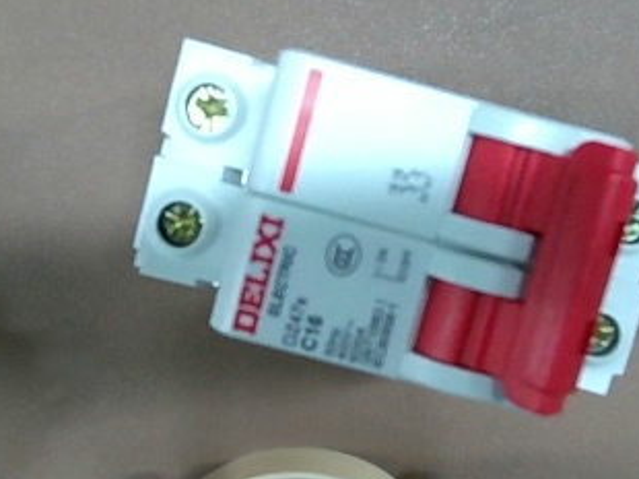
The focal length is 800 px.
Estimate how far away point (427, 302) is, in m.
0.098
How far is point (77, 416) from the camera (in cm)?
16.4
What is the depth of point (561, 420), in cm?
16.5
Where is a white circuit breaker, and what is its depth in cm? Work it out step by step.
Location: (386, 226)
Edges: (362, 368), (438, 89)
Size in pixels = sqrt((438 - 362)^2 + (368 - 89)^2) = 289 px
Physical size ≈ 3.5 cm
Distance = focal length * physical size / size in pixels = 800 * 3.5 / 289 = 9.7 cm
